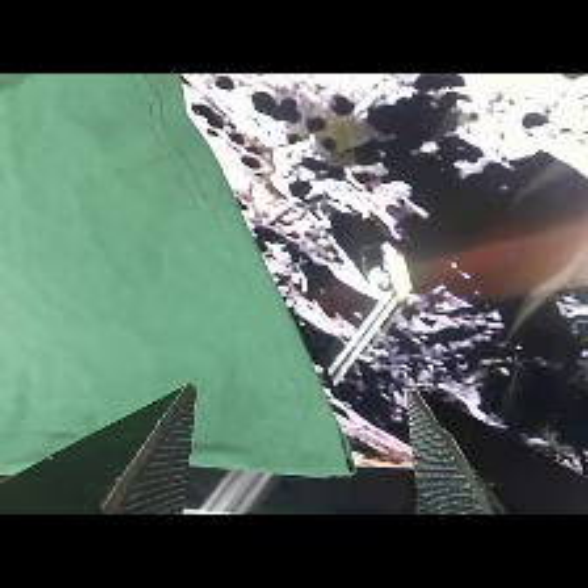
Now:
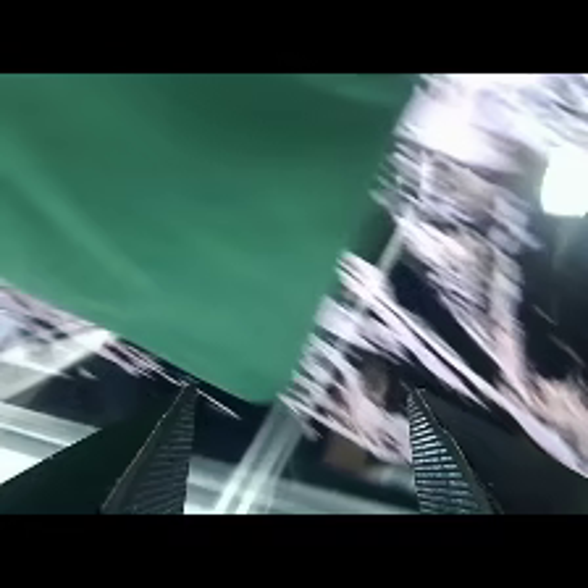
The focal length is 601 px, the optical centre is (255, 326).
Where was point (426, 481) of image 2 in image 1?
on the gripper
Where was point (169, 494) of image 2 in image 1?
on the gripper
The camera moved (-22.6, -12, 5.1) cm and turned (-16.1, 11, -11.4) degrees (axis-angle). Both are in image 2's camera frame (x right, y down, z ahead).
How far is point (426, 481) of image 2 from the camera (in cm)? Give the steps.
Match in image 1: it moves with the camera, so can't triangulate
Depth ≈ 10.4 cm
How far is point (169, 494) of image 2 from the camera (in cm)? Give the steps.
Match in image 1: it moves with the camera, so can't triangulate
Depth ≈ 10.3 cm
